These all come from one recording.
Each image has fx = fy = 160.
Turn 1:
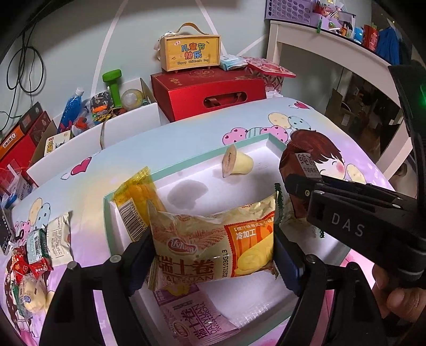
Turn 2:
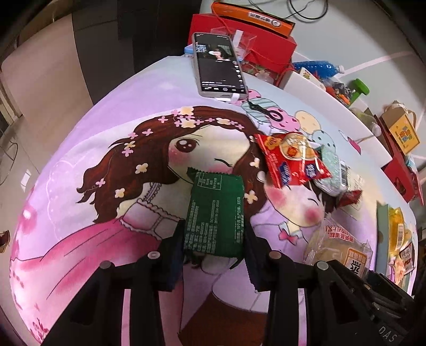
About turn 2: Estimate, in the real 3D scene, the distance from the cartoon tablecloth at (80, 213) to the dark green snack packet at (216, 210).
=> Roughly 0.132m in a straight line.
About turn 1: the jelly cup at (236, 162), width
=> Around 0.046m, I'd say.
